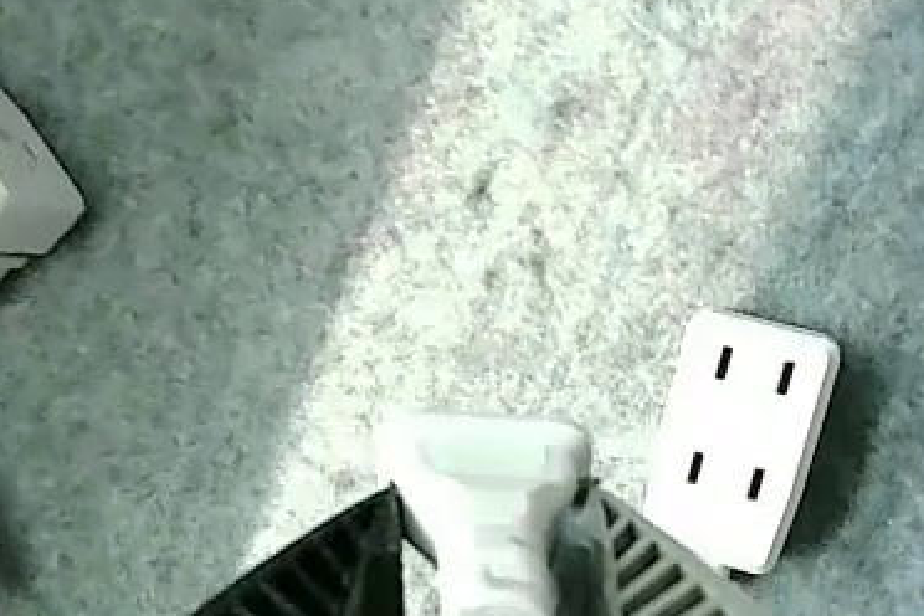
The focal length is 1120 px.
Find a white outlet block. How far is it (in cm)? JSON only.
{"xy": [746, 438], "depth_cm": 21.7}
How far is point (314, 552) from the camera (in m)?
0.117
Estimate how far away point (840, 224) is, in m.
0.233
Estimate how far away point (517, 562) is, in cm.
11.8
